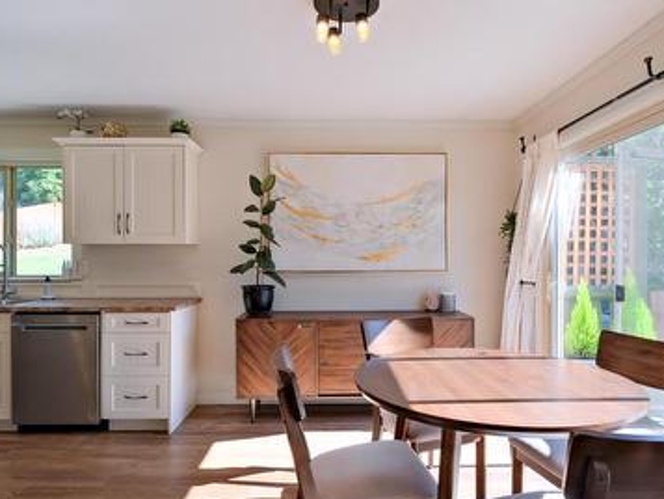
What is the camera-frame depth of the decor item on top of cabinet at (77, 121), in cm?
383.6
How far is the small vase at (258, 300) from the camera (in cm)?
387.7
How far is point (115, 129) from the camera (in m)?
3.801
